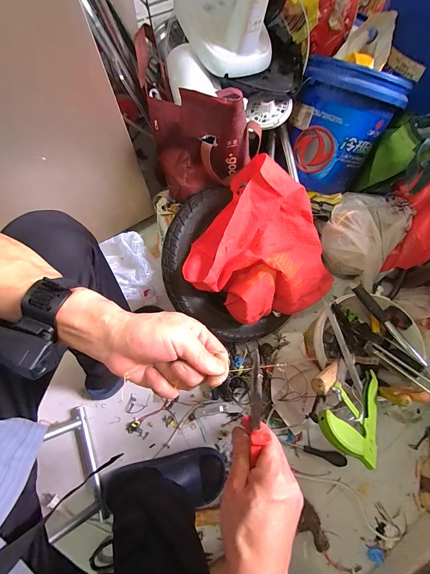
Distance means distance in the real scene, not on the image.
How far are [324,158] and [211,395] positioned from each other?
67.2 centimetres

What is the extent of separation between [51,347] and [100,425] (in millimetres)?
527

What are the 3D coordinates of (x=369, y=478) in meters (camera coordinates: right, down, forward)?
(0.369, 0.458, 0.622)

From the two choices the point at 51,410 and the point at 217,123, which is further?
the point at 51,410

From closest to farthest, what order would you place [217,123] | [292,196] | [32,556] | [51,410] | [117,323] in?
[117,323] → [32,556] → [217,123] → [292,196] → [51,410]

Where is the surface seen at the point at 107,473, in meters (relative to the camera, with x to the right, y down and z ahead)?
(-0.259, 0.449, 0.629)

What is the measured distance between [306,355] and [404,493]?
1.248ft

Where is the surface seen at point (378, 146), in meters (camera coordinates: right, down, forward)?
(0.412, -0.353, 0.656)

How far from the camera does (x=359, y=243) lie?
2.122 ft

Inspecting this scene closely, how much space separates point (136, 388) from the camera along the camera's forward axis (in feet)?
2.26

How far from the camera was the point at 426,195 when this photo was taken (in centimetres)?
67.6

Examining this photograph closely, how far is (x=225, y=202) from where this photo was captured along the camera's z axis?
23.48 inches

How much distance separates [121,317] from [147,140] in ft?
2.82

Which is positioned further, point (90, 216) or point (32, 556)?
point (90, 216)

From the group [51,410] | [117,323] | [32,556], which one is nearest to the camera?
[117,323]

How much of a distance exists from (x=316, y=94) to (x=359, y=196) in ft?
0.92

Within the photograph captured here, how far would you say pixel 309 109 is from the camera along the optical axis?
2.092 ft

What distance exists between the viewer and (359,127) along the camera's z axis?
2.000ft

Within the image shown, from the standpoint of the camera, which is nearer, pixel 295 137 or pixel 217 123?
pixel 217 123

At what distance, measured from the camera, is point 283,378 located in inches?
25.93

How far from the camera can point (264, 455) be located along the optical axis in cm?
26.8

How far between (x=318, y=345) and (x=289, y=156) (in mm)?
491

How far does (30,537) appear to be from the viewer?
0.30 metres
